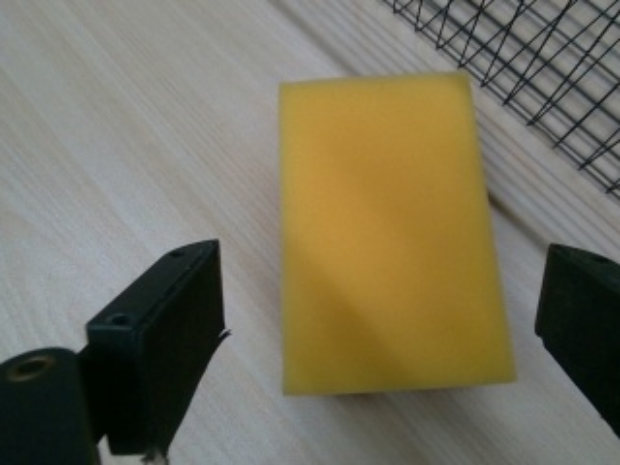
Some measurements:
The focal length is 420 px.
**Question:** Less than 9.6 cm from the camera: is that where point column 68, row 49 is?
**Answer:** No

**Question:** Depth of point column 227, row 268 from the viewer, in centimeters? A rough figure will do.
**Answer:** 17 cm

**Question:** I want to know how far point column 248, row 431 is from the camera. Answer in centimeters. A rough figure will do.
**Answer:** 15 cm

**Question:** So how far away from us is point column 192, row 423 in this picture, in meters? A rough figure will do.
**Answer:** 0.16 m

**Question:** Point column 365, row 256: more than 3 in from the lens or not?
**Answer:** Yes

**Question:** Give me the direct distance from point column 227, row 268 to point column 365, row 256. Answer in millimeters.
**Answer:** 62 mm

